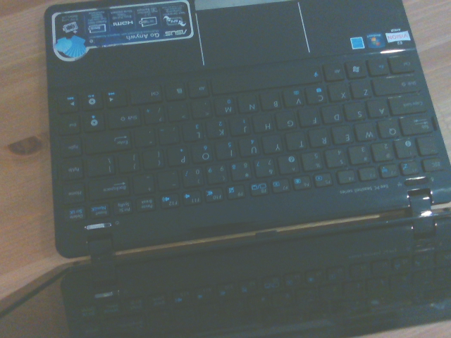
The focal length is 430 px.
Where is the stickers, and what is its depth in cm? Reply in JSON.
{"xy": [120, 27], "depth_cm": 34.0}
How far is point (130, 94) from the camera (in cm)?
32.6
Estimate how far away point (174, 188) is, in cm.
31.0
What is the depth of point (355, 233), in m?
0.308
